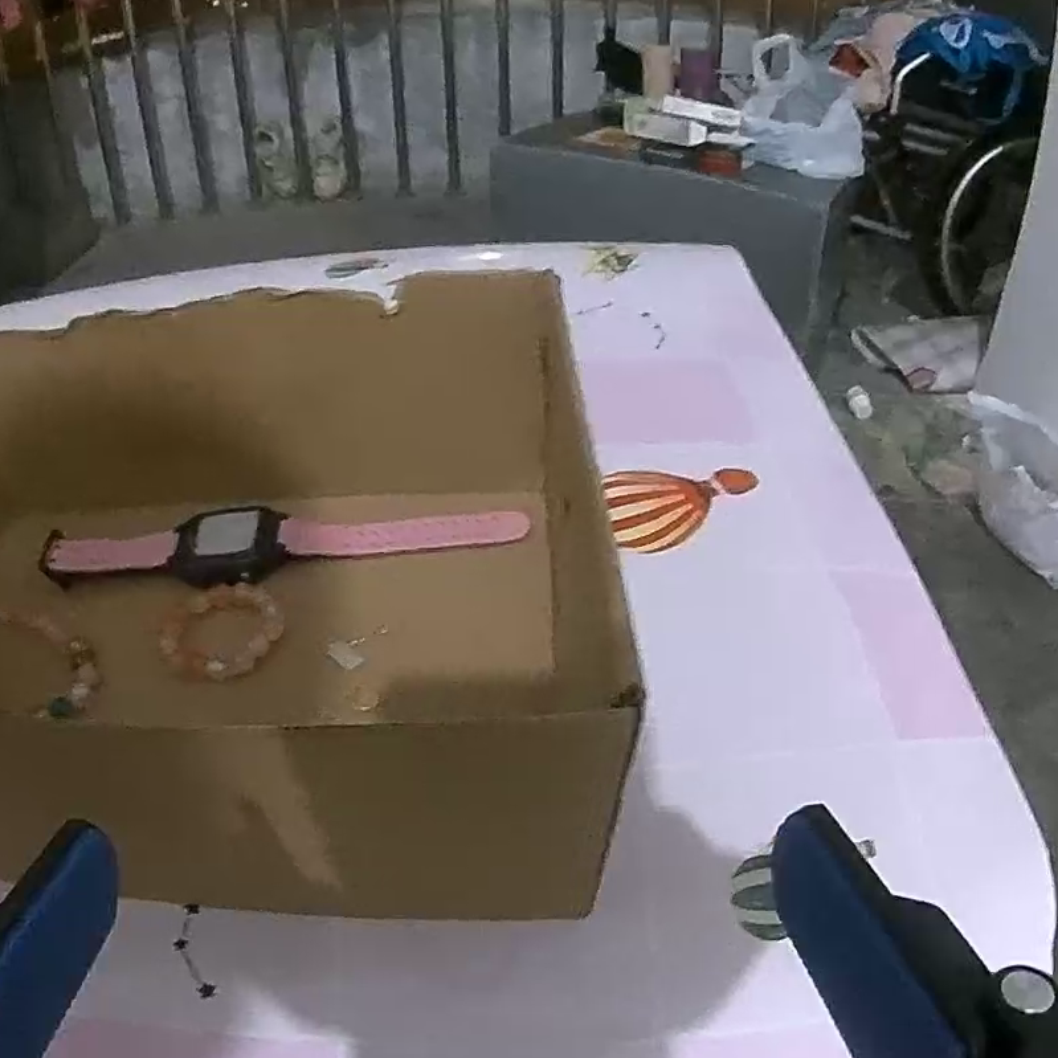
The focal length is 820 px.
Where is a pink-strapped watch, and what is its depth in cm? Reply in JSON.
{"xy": [231, 546], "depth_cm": 35.6}
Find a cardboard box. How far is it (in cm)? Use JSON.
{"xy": [444, 779], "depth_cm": 18.0}
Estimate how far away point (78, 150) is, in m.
2.091
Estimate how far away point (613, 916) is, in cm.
24.6
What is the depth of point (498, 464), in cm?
38.3
